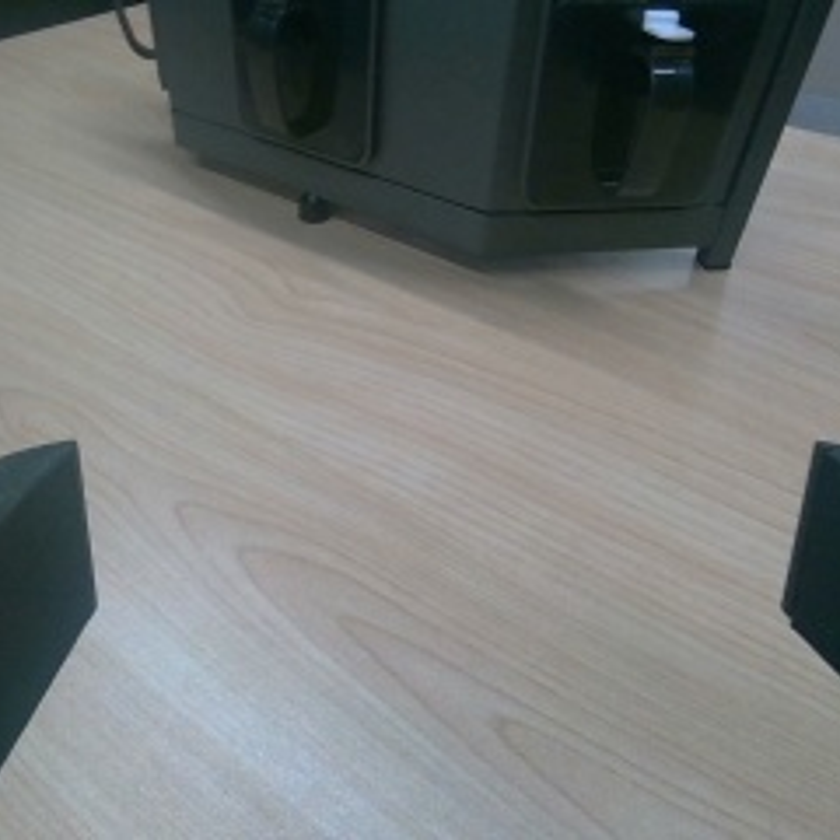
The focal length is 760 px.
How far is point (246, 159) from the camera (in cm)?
44.9
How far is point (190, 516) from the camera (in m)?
0.263
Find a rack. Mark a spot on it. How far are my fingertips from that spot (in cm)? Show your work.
Where the fingertips would meet: at (430, 464), depth ~ 11.2 cm
Rack: at (488, 120), depth ~ 32.6 cm
Forward = object depth - fingertip depth = 32.6 - 11.2 = 21.4 cm
Right of the fingertips ~ 4.2 cm
Down from the fingertips ~ -13.5 cm
Distance = sqrt(forward**2 + right**2 + down**2) = sqrt(21.4**2 + 4.2**2 + (-13.5)**2) = 25.6 cm
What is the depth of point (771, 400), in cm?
30.9
